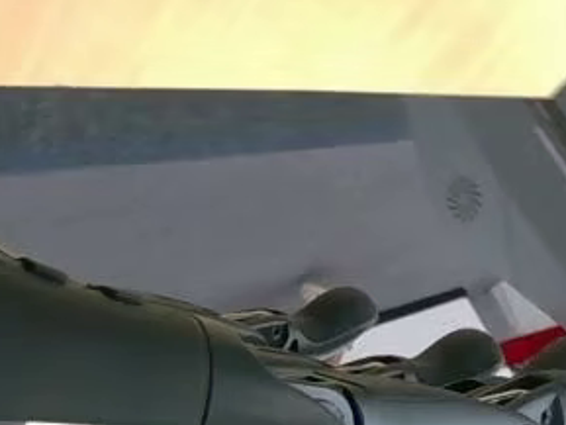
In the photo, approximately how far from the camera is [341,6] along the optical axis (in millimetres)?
526

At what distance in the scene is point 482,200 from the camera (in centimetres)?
160.7

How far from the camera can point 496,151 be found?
5.258ft

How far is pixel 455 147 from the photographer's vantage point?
64.89 inches

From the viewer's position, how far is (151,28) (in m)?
0.473

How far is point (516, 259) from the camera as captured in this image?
1.563m

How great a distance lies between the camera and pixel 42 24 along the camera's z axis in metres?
0.438

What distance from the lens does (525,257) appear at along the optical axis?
1540 millimetres
